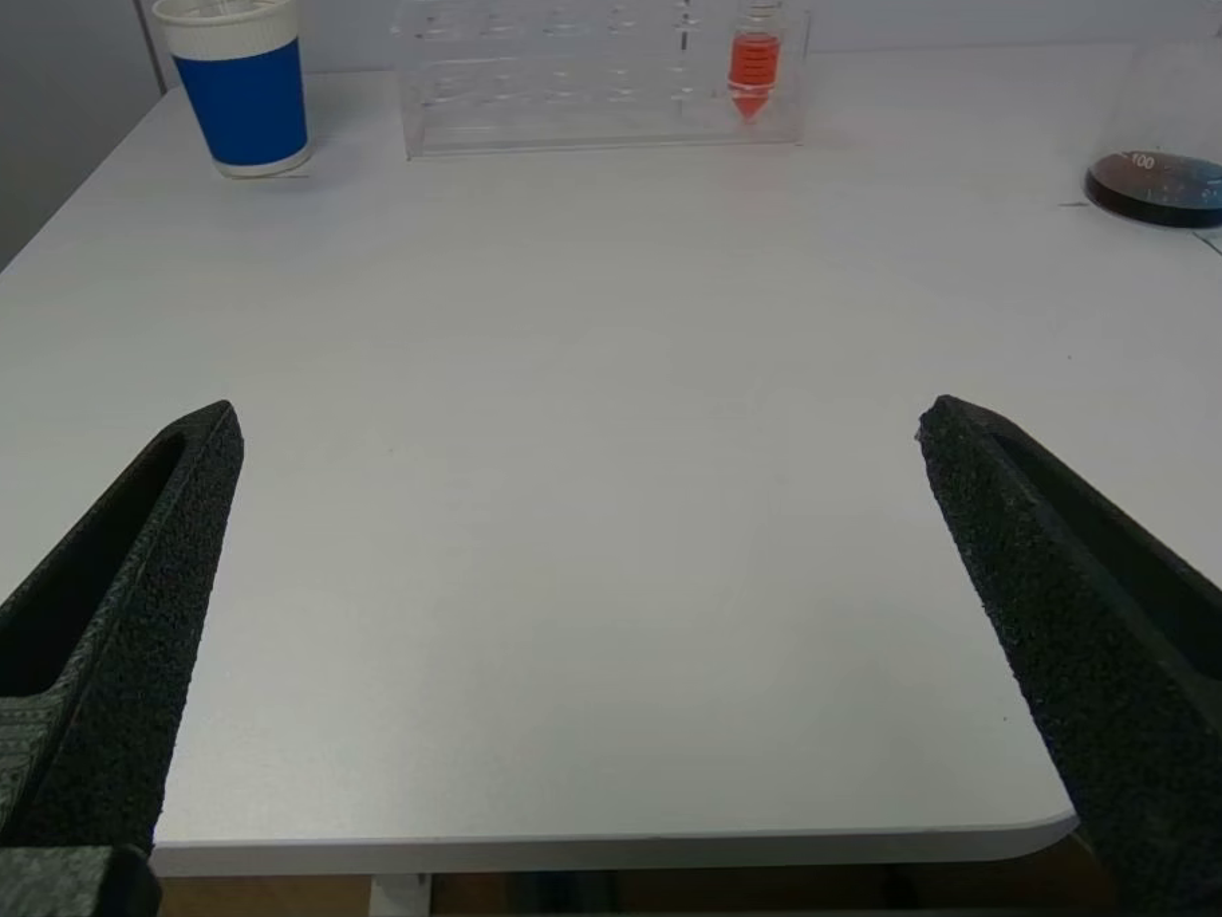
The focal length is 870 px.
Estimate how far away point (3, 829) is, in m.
0.06
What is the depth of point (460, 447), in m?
0.33
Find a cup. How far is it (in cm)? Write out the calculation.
Location: (240, 74)
Opposite edges: (179, 81), (302, 70)
Size in the image = √((302 - 179)² + (81 - 70)²) = 123 px
Actual size ≈ 6.9 cm
Distance from the camera = focal length · actual size / size in the image = 870 · 6.9 / 123 = 48.8 cm
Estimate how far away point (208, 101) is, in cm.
49.3
